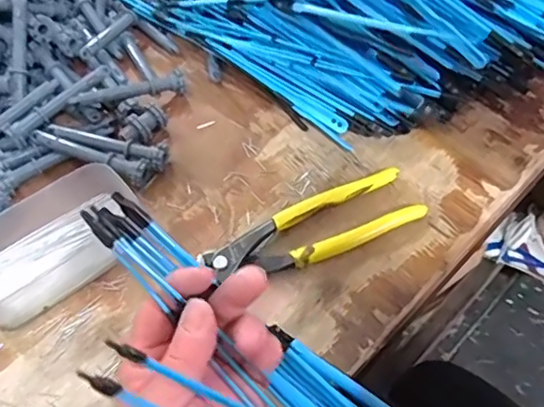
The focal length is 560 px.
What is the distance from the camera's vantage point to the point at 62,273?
1.265 ft

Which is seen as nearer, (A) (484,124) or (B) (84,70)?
(A) (484,124)

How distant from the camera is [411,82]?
41.5cm

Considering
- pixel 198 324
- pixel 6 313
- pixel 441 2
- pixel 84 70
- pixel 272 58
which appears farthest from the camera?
pixel 84 70

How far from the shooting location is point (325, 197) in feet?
1.361

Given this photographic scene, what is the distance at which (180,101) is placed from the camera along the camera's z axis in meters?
0.495

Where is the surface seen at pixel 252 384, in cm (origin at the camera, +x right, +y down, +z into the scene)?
(-1.0, 9.5, 29.4)

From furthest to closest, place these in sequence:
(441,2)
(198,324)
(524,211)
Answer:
(524,211) → (441,2) → (198,324)

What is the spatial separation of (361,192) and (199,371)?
20.9cm

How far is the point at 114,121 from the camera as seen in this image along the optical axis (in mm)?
468

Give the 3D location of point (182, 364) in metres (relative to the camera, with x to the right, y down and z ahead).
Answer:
(-0.041, 0.074, 0.259)

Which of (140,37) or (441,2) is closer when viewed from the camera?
(441,2)

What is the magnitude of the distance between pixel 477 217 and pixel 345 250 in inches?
4.08

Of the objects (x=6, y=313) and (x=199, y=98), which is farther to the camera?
(x=199, y=98)

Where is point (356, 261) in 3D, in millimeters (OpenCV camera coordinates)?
(60, 41, 396)

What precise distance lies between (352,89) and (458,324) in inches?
34.16

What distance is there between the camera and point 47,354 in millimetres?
367

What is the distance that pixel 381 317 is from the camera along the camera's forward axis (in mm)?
370

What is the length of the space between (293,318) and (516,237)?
0.795m

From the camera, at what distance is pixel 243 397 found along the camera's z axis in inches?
11.41

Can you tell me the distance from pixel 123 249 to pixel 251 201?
165 mm

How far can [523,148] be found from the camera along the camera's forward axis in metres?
0.448

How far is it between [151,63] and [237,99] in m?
0.094
